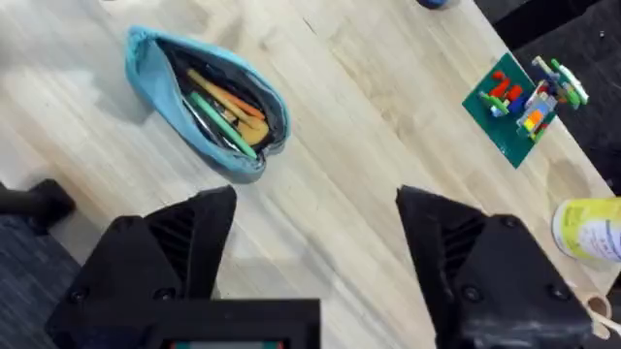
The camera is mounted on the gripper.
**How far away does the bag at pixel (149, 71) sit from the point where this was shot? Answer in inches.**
The camera is 16.3 in from the bag at pixel (149, 71).

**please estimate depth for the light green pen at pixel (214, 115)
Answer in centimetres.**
Maybe 45.1 cm.

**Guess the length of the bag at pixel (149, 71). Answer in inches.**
close to 8.5 in

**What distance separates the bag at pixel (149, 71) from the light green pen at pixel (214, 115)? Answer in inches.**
About 3.5 in.

